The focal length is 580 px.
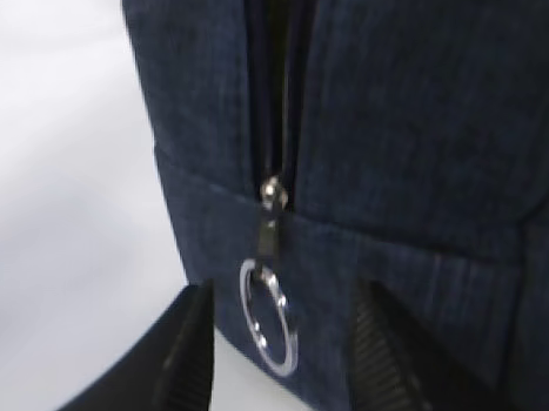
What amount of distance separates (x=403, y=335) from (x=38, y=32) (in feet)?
1.613

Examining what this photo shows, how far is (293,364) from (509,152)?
0.099 meters

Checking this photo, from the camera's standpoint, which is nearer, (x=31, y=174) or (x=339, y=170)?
(x=339, y=170)

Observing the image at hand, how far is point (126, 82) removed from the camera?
40.9 centimetres

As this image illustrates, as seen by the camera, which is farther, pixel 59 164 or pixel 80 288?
pixel 59 164

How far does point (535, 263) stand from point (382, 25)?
5.8cm

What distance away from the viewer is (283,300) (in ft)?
0.510

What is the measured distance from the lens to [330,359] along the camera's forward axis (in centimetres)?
16.3

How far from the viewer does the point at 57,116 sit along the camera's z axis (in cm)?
37.7

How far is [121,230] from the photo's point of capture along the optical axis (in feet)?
0.924

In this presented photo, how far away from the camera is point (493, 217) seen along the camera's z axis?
0.367ft

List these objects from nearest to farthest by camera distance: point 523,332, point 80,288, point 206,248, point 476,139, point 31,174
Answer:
point 476,139 → point 523,332 → point 206,248 → point 80,288 → point 31,174

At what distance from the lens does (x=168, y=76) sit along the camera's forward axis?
13.9 centimetres

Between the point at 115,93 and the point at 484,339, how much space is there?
327 millimetres

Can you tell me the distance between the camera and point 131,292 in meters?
0.249

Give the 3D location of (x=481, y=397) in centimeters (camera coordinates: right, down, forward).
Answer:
(2.8, 2.6, 7.7)

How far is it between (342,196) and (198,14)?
1.96 inches

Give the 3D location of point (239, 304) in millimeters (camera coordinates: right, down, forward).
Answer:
(-11, 31, 178)

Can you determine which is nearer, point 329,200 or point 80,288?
point 329,200

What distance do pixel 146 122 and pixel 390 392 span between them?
303 mm

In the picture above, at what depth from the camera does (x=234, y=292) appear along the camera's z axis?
176mm

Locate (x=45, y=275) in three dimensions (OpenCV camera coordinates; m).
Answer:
(-0.103, 0.031, 0.262)

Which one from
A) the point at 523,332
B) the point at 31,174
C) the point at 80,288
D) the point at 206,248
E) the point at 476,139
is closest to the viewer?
the point at 476,139
